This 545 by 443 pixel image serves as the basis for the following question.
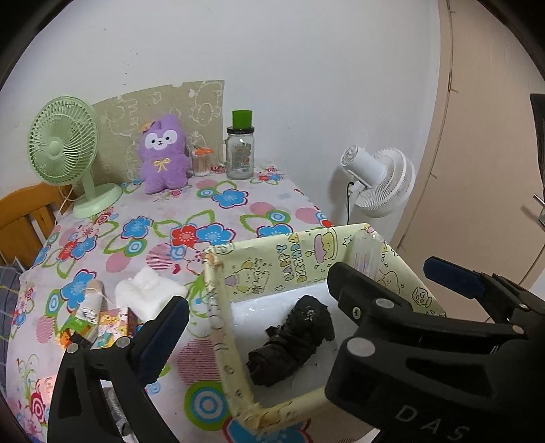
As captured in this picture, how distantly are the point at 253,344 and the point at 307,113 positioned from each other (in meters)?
0.70

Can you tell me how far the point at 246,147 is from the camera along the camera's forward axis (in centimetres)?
49.4

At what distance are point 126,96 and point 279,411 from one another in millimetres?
721

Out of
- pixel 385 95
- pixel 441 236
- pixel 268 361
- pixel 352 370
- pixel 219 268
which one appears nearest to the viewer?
pixel 352 370

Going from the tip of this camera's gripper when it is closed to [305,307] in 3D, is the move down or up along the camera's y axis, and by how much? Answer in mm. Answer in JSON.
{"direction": "down", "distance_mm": 33}

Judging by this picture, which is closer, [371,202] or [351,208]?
[371,202]

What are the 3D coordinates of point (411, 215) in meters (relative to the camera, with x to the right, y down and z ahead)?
(0.816, -0.133, 1.059)

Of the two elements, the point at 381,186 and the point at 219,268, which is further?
the point at 381,186

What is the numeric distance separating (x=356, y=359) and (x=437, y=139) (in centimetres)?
122.4

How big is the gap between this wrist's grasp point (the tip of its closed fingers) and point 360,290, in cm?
6.2

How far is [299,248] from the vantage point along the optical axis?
222 mm

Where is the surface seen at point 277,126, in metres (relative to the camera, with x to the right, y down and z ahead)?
(0.009, -0.368, 0.626)

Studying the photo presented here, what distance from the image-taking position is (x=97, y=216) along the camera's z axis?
0.38 metres

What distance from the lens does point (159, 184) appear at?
46.3 centimetres

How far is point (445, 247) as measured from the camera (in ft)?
2.77

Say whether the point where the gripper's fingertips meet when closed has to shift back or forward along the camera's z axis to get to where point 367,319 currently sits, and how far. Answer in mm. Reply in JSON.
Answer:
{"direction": "back", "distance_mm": 70}

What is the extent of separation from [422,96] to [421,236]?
78.5cm

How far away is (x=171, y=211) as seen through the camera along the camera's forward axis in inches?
16.13

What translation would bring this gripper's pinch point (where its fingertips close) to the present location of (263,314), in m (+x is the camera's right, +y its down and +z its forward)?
(-0.013, 0.055, 0.106)

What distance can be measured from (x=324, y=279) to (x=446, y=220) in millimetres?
998

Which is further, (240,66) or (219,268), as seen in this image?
(240,66)

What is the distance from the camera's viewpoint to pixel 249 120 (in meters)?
0.46

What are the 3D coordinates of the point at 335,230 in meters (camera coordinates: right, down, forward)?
(0.067, -0.008, 0.228)

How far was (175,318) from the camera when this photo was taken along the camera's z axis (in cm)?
9.1

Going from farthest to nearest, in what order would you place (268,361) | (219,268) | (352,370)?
(219,268)
(268,361)
(352,370)

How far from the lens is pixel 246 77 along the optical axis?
0.49 meters

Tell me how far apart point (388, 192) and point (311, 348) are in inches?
24.08
